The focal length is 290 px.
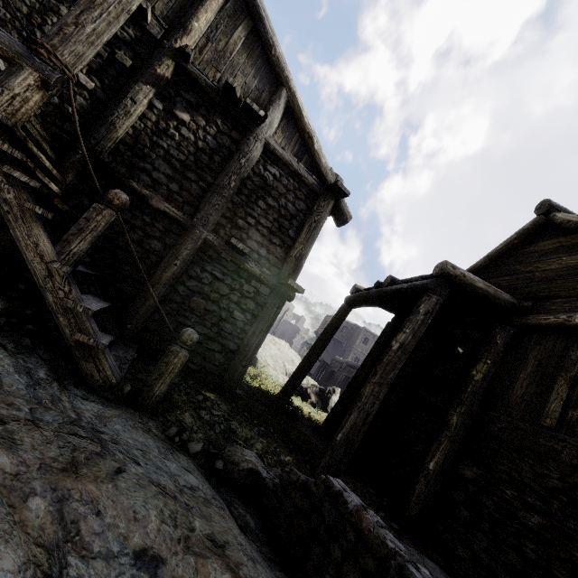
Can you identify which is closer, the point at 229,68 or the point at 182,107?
the point at 182,107

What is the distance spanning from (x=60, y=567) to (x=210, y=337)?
493cm

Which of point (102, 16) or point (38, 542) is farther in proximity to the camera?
point (102, 16)

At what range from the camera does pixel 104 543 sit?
2.00 metres

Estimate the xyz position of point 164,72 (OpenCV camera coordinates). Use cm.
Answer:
(-261, -455, 608)

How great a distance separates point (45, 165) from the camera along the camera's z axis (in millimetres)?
4477

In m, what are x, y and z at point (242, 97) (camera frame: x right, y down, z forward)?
(-1.05, -4.33, 6.53)

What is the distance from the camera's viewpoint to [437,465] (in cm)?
582

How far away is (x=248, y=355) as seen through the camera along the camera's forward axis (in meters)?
6.94

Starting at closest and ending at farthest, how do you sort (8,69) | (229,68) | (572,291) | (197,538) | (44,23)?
(197,538) < (8,69) < (44,23) < (572,291) < (229,68)

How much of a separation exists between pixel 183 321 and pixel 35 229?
3.26 meters

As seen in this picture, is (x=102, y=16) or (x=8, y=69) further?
(x=102, y=16)

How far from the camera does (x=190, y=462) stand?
3607 millimetres

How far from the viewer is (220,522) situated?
2.80m

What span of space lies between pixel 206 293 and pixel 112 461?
4190mm

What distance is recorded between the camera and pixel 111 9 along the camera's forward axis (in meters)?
3.85

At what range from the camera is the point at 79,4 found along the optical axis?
12.1 feet

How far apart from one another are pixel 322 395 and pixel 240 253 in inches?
411

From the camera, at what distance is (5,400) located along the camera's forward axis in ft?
8.79

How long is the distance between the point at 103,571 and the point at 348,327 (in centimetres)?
3742

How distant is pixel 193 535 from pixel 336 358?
20.9m

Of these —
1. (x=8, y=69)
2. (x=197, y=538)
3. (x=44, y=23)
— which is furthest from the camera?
(x=44, y=23)

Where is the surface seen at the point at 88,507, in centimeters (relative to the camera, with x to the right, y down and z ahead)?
(-147, 159, 211)
